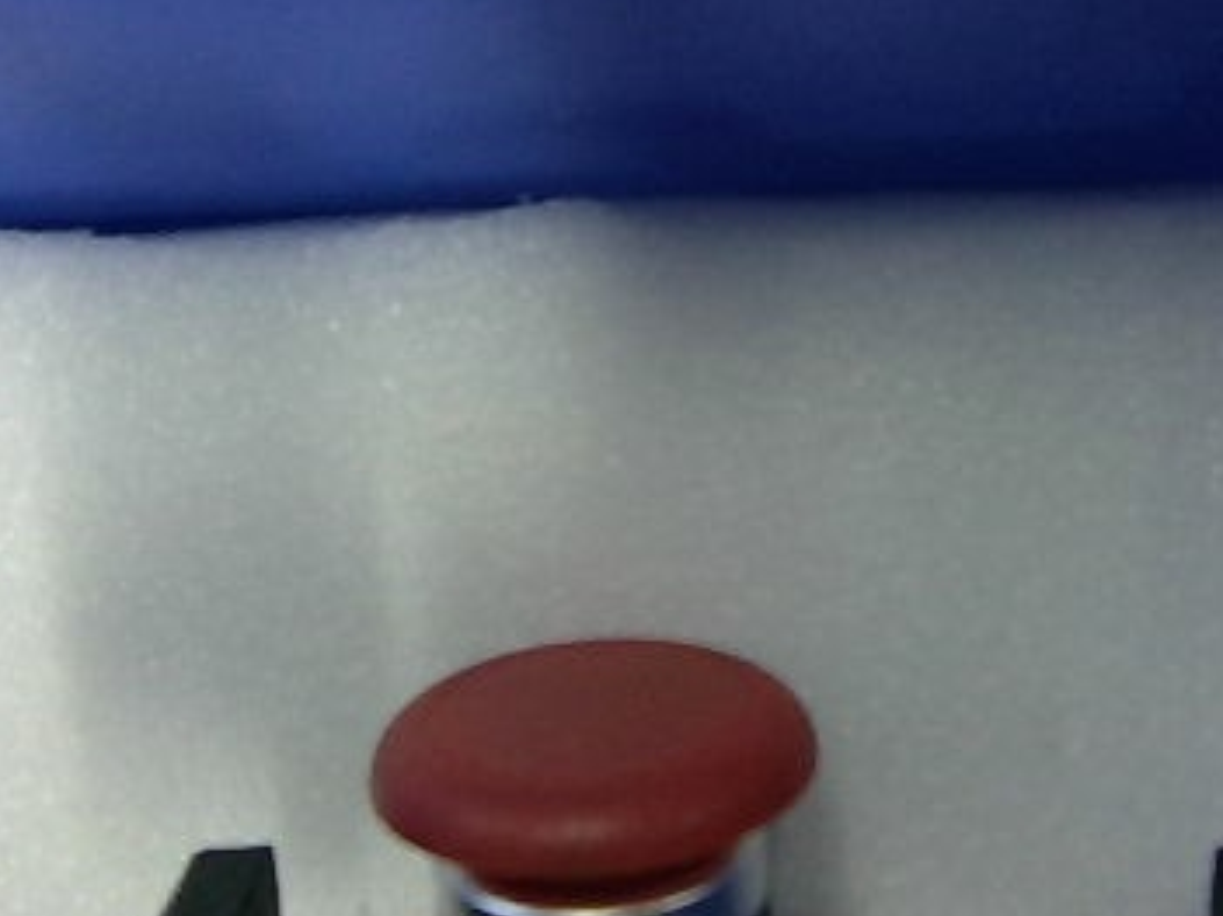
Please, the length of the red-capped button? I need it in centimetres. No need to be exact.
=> 4 cm
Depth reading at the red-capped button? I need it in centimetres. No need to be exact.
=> 15 cm
